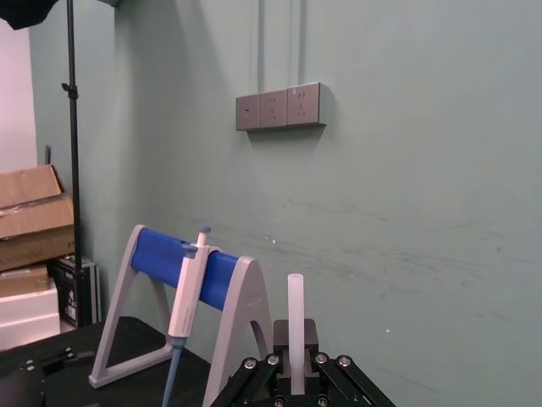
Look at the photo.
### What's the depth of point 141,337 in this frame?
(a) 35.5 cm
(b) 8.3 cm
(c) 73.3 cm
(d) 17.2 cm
(c)

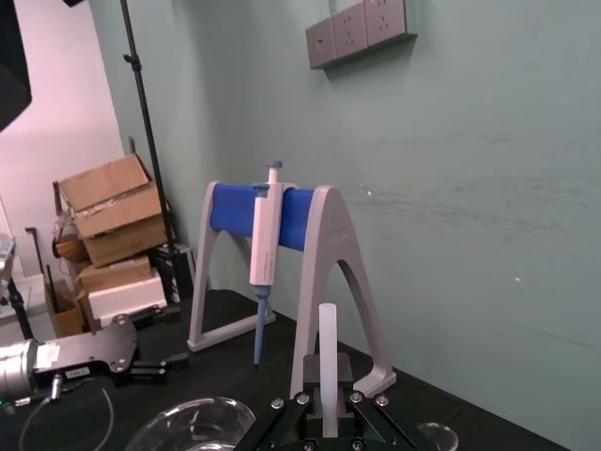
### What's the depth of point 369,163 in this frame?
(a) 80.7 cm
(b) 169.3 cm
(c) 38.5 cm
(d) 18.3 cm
(a)

